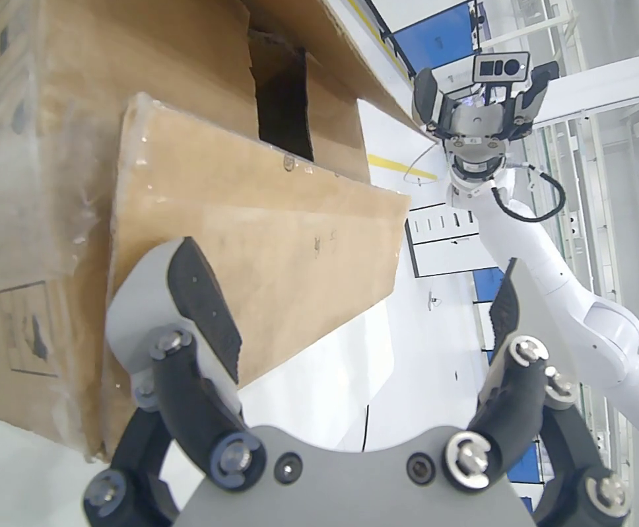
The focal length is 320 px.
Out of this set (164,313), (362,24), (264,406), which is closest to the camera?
(164,313)

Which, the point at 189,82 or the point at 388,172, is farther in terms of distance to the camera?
the point at 388,172

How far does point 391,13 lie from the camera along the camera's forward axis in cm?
293.0

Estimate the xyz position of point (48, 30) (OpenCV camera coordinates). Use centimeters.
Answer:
(-9.5, -8.0, 10.7)

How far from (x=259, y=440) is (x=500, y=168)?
0.421m

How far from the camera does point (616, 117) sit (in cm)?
445.1

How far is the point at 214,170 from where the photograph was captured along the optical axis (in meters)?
0.129

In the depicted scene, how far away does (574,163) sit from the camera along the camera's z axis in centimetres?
493.4

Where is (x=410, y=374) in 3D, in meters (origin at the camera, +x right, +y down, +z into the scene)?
(0.791, 0.966, 2.719)

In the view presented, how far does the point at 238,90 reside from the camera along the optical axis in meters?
0.190

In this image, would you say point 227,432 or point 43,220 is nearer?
point 227,432

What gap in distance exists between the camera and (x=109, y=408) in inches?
4.45

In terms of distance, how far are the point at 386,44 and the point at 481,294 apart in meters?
3.831

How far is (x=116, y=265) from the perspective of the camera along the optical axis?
0.109 meters

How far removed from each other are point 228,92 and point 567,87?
555.9cm

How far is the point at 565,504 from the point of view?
0.195 feet

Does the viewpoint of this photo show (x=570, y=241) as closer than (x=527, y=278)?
No

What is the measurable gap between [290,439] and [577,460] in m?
0.064

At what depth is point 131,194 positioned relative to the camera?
0.352ft

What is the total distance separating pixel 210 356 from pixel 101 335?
0.053 metres

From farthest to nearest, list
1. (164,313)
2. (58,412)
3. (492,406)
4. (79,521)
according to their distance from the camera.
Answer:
(79,521), (58,412), (164,313), (492,406)

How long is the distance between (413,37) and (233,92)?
410.5cm

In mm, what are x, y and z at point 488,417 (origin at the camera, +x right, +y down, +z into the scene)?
(38, 35, 68)
